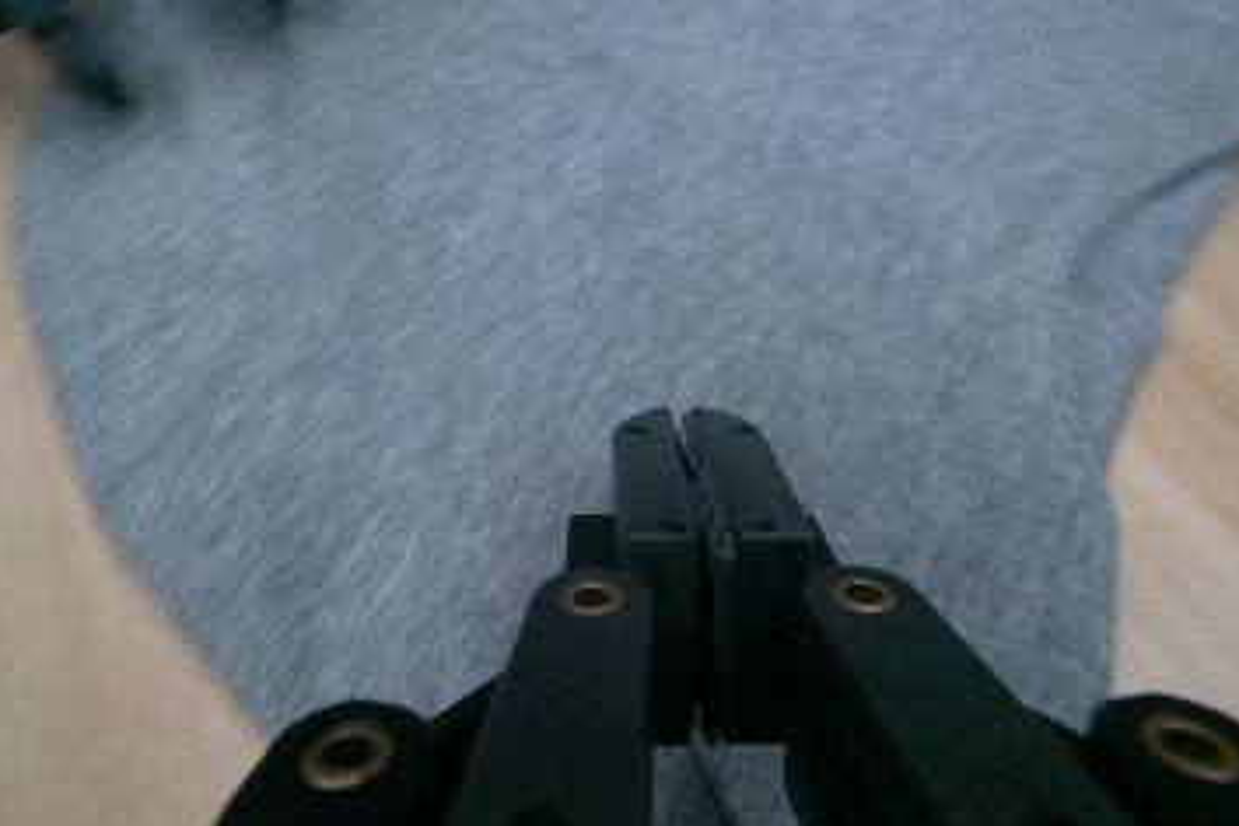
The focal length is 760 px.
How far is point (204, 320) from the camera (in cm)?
12.8
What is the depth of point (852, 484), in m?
0.115
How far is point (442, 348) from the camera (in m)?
0.126
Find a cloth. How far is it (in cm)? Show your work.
Pixel: (449, 229)
Edge pixels: (50, 365), (1142, 365)
Size in the image = 1142 − 50 = 1092 px
Actual size ≈ 18.1 cm
Depth = focal length × actual size ÷ size in the image = 760 × 18.1 ÷ 1092 = 12.6 cm
